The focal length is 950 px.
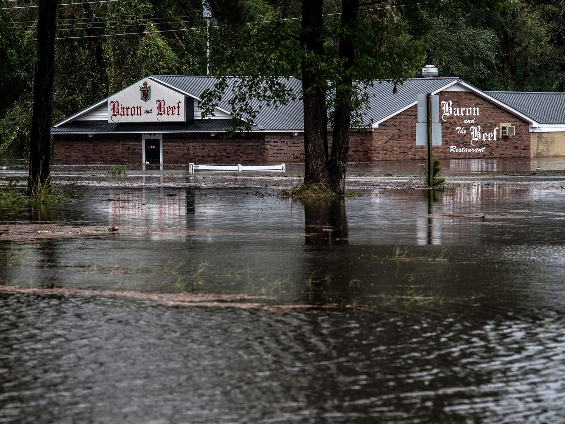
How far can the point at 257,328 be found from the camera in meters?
7.33

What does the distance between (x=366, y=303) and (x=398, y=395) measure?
284 centimetres

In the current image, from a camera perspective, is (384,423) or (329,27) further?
(329,27)

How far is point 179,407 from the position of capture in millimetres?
5252

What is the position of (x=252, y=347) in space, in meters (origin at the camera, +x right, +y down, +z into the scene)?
(-0.21, 0.96, 6.71)

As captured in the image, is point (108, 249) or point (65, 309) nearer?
point (65, 309)

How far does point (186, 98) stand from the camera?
55.3 meters

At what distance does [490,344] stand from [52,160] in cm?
6060

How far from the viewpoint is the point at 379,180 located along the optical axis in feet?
108

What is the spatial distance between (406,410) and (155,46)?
56921mm

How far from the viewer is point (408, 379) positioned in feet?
19.2

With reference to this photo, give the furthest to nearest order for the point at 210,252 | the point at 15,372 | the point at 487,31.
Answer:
the point at 487,31 > the point at 210,252 > the point at 15,372

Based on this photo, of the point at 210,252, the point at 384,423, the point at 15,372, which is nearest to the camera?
the point at 384,423

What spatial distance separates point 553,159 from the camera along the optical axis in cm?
5582

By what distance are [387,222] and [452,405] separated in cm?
1106

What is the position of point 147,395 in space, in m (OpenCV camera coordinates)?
(-0.78, 1.06, 5.48)

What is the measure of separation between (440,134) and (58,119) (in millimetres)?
44633

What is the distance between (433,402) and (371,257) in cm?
619

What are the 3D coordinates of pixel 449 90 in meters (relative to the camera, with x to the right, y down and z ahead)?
(10.11, -7.32, 57.19)

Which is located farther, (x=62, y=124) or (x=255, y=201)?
(x=62, y=124)

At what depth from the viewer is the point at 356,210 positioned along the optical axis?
19.1 meters

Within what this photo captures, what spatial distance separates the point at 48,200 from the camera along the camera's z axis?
70.8 feet

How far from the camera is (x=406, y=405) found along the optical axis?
17.5 feet
